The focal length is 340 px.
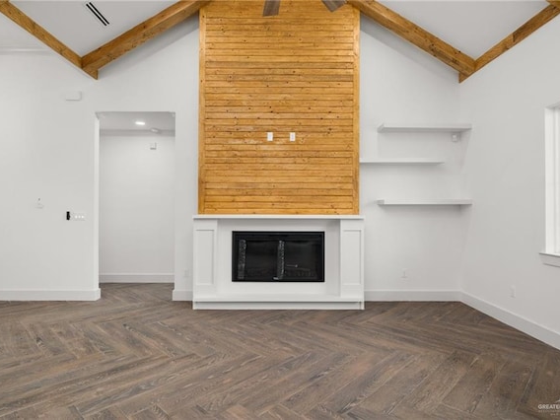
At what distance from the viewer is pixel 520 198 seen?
359cm

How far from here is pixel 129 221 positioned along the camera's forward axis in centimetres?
589

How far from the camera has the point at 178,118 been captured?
15.4 ft

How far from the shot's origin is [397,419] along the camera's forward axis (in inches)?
80.2

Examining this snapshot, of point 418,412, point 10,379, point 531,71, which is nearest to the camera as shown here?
point 418,412

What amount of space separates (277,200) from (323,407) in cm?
280

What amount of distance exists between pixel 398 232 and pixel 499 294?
1369mm

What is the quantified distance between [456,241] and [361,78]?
8.64 feet

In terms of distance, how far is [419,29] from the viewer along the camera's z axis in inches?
172

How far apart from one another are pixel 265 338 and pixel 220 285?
138 centimetres

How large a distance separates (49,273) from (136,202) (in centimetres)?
173

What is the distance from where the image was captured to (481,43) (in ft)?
13.4

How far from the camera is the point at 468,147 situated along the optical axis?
4.52 metres

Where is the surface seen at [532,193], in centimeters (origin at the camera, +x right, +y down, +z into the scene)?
(257, -17, 343)

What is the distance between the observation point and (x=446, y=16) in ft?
13.1

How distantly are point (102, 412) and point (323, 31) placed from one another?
15.7 feet

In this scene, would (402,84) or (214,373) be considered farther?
(402,84)

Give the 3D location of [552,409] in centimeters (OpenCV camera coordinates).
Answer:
(172, 126, 213)

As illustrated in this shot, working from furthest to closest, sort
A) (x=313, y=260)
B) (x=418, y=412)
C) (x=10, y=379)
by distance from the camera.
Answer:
(x=313, y=260), (x=10, y=379), (x=418, y=412)

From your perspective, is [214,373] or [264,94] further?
[264,94]

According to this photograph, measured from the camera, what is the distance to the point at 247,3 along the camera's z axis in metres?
4.56

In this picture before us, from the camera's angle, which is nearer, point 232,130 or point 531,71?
point 531,71

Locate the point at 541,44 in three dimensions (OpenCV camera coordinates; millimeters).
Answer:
(2570, -1622, 3309)
